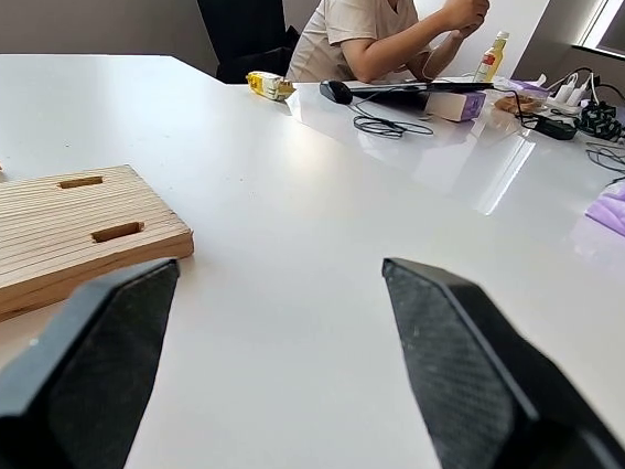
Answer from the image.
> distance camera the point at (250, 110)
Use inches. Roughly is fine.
Close to 25 in.
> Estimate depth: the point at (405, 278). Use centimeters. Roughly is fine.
9 cm from the camera.
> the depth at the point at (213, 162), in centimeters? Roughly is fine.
43 cm or so.
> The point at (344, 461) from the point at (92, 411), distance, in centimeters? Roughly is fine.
About 16 cm.
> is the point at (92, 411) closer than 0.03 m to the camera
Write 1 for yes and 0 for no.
0
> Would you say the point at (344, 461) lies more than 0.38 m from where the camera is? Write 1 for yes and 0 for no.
0
